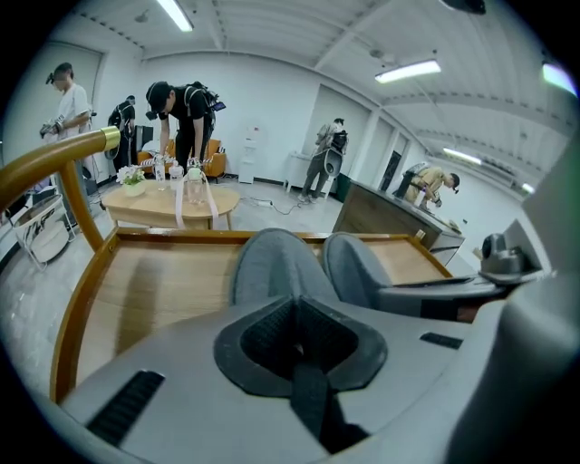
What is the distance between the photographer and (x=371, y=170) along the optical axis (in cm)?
355.5

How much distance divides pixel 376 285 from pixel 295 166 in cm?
275.9

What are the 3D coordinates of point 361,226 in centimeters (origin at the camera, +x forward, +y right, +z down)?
(59.5, 31.0, -1.9)

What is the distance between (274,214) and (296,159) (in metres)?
1.402

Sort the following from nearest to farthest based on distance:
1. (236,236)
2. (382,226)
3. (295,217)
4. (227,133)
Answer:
1. (236,236)
2. (382,226)
3. (295,217)
4. (227,133)

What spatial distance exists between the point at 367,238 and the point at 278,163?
9.825 feet

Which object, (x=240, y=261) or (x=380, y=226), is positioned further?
(x=380, y=226)

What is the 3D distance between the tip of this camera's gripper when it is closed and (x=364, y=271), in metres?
0.081

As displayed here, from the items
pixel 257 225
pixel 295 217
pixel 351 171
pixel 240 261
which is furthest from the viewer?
pixel 351 171

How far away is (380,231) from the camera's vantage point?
495mm

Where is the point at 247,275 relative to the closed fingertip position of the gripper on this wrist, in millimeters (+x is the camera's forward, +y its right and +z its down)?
(12, -51, -11)

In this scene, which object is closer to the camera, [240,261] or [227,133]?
[240,261]

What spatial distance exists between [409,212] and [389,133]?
443.8 centimetres

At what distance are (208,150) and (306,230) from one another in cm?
240.2

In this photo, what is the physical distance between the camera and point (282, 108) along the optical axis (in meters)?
2.187

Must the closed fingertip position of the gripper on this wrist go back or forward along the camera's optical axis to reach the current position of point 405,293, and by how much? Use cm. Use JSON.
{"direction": "back", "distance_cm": 2.8}

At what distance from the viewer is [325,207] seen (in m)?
2.579

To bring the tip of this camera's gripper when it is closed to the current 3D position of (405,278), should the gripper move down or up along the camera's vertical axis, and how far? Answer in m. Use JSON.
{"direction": "down", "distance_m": 0.038}

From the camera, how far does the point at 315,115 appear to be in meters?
2.451

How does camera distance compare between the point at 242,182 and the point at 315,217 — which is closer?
the point at 315,217

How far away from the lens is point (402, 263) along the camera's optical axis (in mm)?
246

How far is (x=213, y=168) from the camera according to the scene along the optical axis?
212.6 cm

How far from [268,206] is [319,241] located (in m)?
1.817

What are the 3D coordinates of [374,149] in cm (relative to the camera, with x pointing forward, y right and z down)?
(320.5, 226.9, -226.0)

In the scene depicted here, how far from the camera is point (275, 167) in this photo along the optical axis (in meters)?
2.853

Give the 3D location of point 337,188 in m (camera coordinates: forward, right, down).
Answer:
(3.286, 1.099, -1.042)

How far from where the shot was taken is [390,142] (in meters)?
3.116
